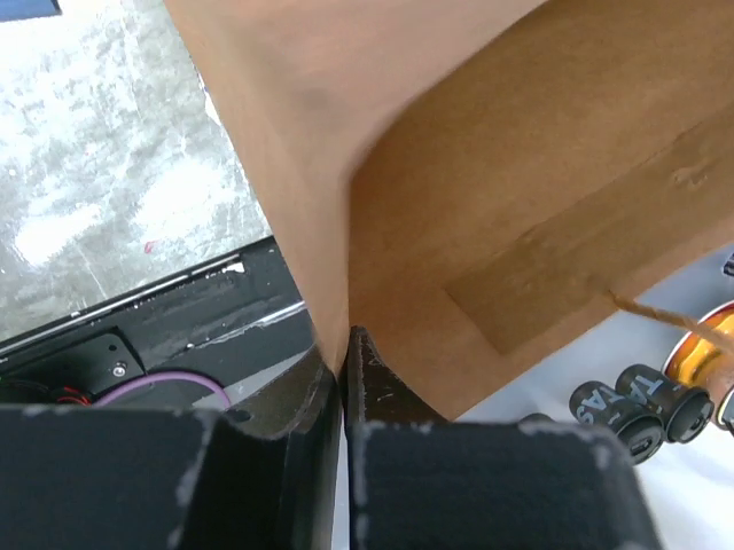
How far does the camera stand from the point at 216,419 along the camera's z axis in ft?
0.110

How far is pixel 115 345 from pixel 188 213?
0.137 m

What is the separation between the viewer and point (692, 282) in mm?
645

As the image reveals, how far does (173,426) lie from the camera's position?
3.3 centimetres

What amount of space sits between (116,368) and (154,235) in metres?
0.131

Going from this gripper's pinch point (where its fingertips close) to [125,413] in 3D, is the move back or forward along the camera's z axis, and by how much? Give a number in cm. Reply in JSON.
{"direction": "back", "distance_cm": 11.5}

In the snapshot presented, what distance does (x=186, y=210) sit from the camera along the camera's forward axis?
0.372 meters

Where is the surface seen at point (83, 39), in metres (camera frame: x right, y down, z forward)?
(-0.193, -0.163, 0.303)

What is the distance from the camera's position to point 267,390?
0.290 ft

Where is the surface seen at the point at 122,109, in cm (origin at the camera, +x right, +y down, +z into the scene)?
(-17.9, -12.4, 32.7)

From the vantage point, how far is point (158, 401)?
1.414 feet

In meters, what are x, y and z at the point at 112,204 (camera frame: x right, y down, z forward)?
(-0.200, -0.058, 0.352)

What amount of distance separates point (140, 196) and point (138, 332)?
0.410ft

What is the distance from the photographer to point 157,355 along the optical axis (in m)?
0.413

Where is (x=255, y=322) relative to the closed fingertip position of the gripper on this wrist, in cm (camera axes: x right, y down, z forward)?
(-10.0, 2.5, 28.4)

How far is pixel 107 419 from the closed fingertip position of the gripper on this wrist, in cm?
11.7

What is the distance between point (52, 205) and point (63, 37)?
11.9 centimetres

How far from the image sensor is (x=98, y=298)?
1.241 ft

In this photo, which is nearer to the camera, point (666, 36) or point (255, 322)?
point (666, 36)

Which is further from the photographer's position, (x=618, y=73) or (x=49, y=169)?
(x=49, y=169)

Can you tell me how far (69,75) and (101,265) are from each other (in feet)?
0.473

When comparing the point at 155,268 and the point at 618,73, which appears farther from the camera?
the point at 155,268

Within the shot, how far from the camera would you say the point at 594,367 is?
0.650m

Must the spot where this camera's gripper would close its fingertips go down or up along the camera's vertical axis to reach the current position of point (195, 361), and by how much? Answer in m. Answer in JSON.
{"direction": "down", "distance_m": 0.062}

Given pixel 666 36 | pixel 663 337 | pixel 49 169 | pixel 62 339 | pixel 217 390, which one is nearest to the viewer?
pixel 666 36

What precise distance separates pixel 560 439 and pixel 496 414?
63.5 centimetres

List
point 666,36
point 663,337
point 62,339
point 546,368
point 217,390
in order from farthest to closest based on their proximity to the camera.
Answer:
point 663,337
point 546,368
point 217,390
point 62,339
point 666,36
